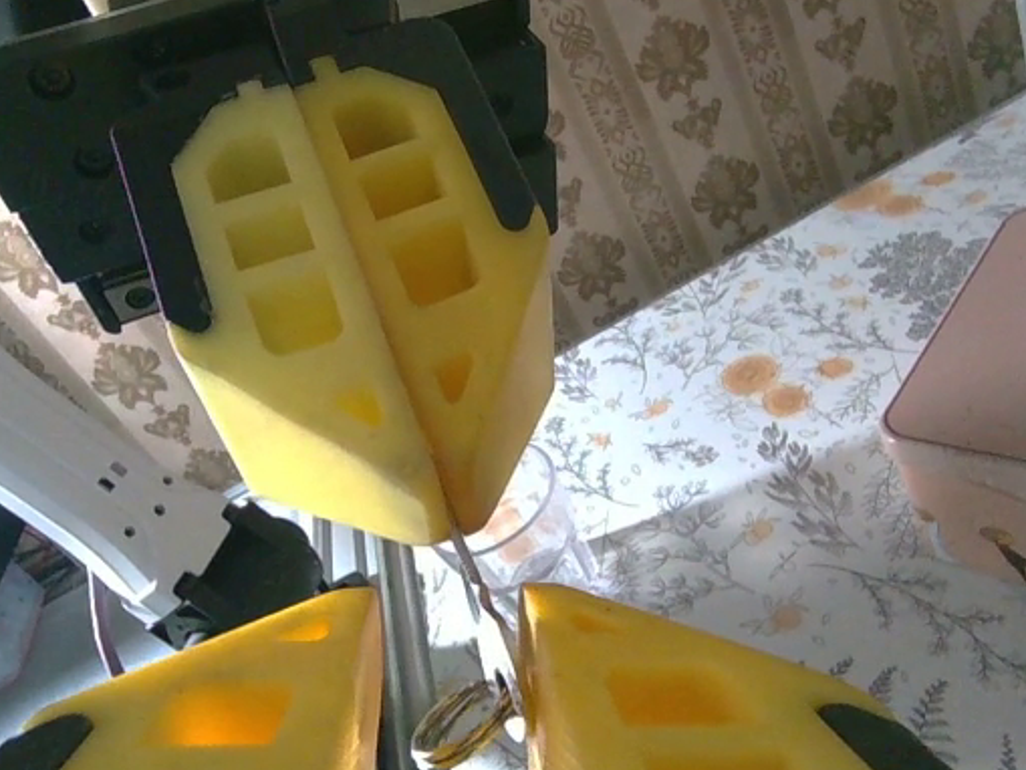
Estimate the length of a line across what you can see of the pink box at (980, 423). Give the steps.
Real size: about 15.2 cm
Edge pixels: (980, 261), (980, 569)
Apparent size = 569 - 261 = 308 px
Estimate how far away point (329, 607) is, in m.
0.084
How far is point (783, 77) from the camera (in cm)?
69.7
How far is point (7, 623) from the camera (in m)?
0.694
